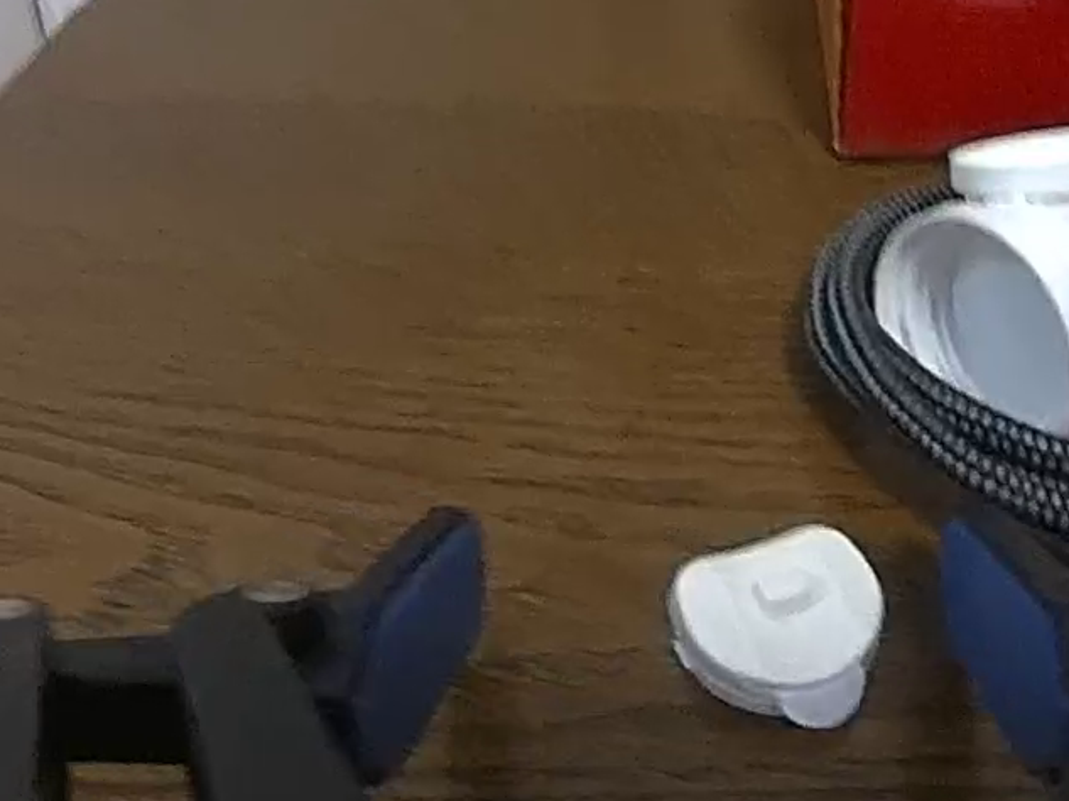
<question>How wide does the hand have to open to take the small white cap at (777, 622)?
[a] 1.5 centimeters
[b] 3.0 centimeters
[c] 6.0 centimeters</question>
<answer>[b]</answer>
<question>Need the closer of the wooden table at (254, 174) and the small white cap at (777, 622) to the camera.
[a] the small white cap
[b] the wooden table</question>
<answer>[a]</answer>
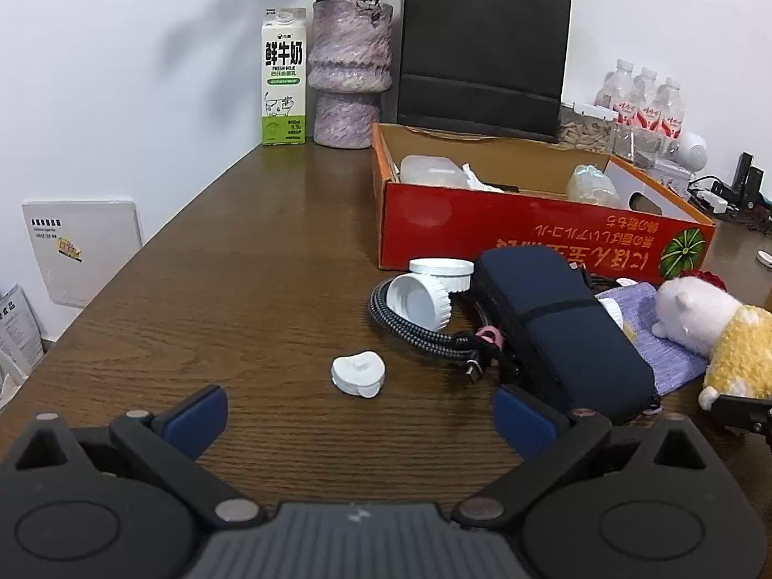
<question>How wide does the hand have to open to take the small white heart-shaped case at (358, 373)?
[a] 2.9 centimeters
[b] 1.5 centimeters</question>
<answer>[a]</answer>
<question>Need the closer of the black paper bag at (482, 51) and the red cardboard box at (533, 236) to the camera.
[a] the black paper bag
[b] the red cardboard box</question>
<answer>[b]</answer>
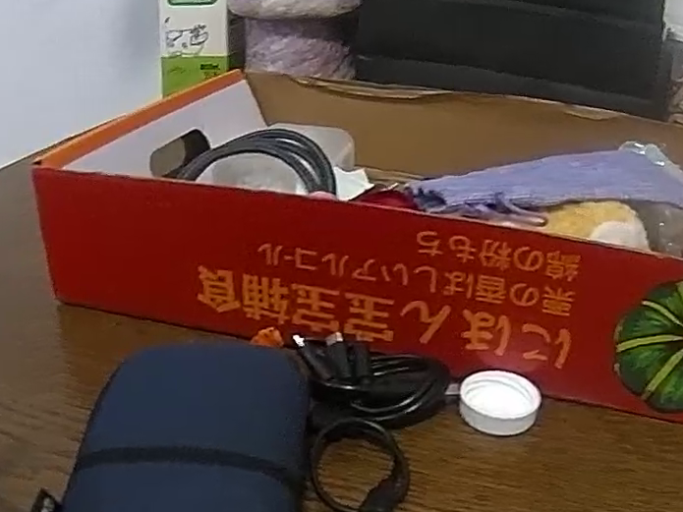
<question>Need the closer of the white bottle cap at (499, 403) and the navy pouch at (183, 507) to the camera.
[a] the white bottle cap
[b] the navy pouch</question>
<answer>[b]</answer>
